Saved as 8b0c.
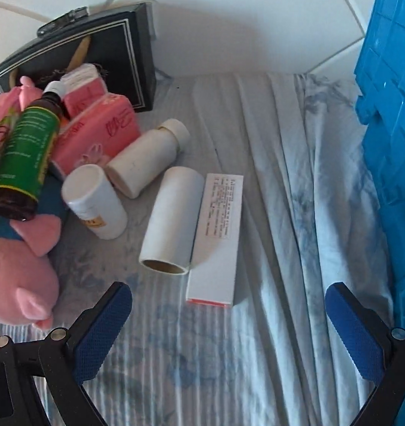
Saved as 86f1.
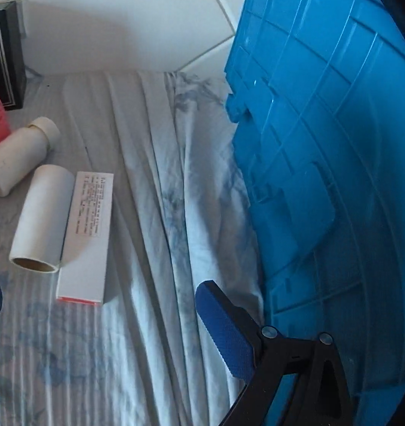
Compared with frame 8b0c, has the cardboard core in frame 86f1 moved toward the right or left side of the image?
left

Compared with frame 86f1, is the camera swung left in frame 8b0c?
yes

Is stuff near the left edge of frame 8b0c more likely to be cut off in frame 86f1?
yes

